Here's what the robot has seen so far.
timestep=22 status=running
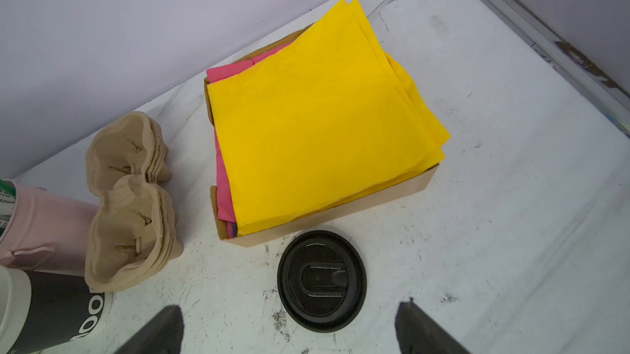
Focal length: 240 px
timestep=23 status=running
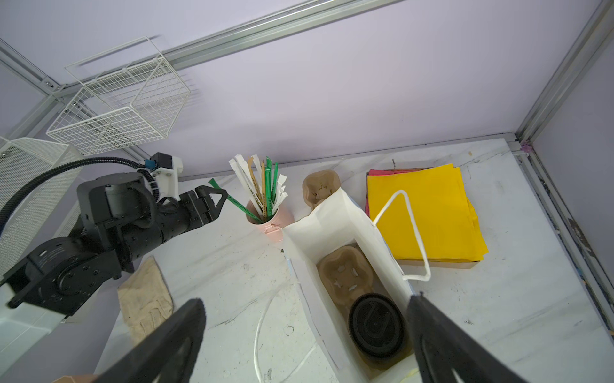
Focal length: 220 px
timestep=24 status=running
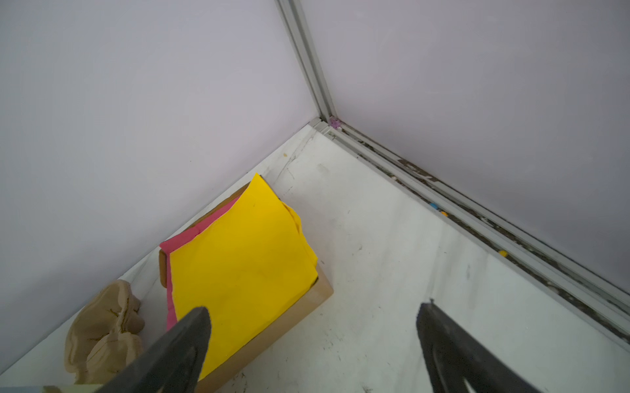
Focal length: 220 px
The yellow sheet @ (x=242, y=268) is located 23 cm from the end effector's fingertips.
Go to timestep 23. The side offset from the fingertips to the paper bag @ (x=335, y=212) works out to 6 cm right.
